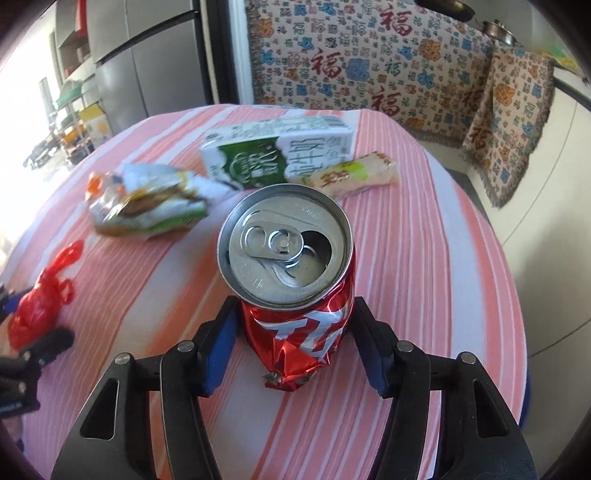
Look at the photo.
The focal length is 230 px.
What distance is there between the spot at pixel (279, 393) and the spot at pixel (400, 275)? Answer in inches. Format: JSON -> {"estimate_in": 3.3}
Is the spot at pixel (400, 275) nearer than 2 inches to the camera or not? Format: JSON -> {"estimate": false}
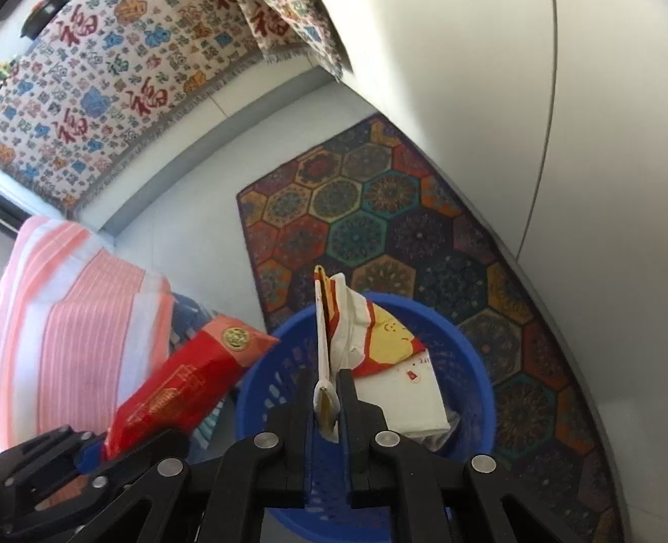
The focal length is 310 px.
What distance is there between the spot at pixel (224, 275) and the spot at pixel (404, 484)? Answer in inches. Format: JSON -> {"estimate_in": 28.2}
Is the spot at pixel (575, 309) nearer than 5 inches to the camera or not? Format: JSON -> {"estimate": false}
